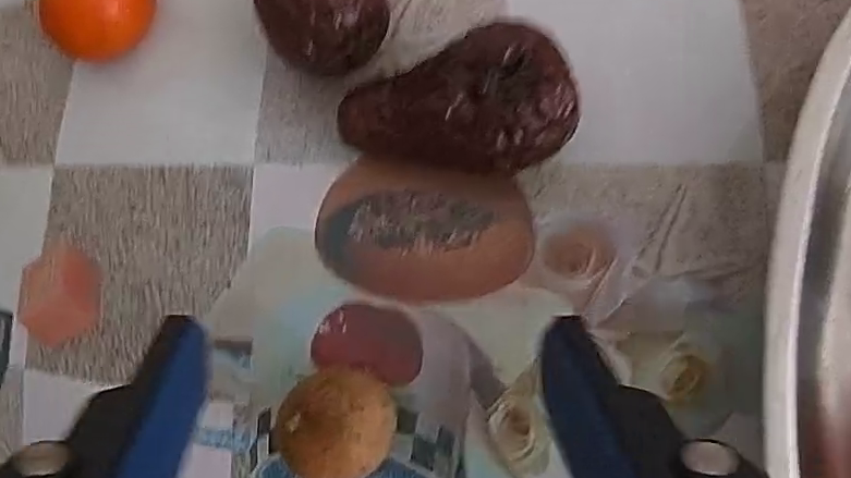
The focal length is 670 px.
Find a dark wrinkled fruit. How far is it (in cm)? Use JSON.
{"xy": [494, 103], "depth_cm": 13.8}
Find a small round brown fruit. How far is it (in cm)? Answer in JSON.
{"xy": [337, 418], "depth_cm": 13.0}
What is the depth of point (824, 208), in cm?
13.0
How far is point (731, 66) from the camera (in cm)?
15.8
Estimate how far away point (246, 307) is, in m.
0.164
